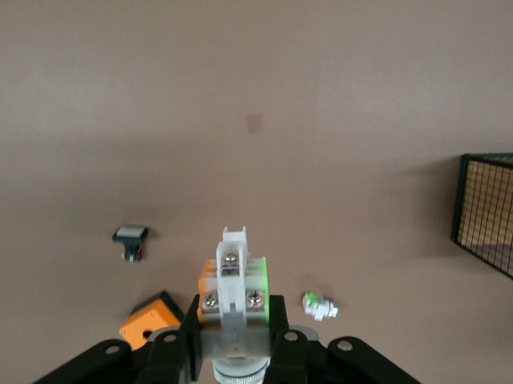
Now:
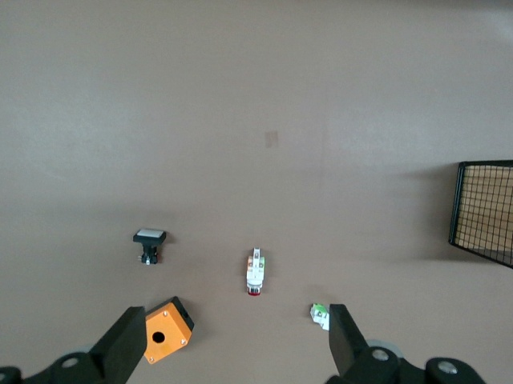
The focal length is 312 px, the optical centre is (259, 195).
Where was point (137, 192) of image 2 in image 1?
[112, 188]
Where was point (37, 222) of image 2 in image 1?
[9, 222]
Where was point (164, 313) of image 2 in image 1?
[152, 312]
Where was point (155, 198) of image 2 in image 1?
[132, 194]
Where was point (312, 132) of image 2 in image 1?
[300, 114]
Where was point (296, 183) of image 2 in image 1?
[284, 171]
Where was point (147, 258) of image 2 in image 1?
[131, 255]
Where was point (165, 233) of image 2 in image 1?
[146, 229]
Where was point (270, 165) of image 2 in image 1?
[254, 153]
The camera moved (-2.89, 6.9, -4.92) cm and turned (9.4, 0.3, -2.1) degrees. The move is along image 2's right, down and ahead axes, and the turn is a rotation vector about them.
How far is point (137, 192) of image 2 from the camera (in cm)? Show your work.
Same point in image 1: (112, 188)
Lens distortion: small
With the camera's turn undone = (112, 188) rotated by (-9.4, -0.3, 2.1) degrees = (108, 234)
Disparity in y = 234 - 192 = 42 px
Pixels from centre = 234 - 195 = 39 px
Depth = (focal length * move down - pixels from centre * move ahead) / disparity = (312 * 6.9 - 39 * (-4.92)) / 42 = (2152.8 - (-191.88)) / 42 = 2344.68 / 42 = 55.8 cm
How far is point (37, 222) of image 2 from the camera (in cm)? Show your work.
Same point in image 1: (9, 222)
Lens distortion: small
With the camera's turn undone = (9, 222) rotated by (-9.4, -0.3, 2.1) degrees = (-2, 265)
Disparity in y = 265 - 222 = 43 px
Pixels from centre = 265 - 195 = 70 px
Depth = (focal length * move down - pixels from centre * move ahead) / disparity = (312 * 6.9 - 70 * (-4.92)) / 43 = (2152.8 - (-344.4)) / 43 = 2497.2 / 43 = 58.1 cm
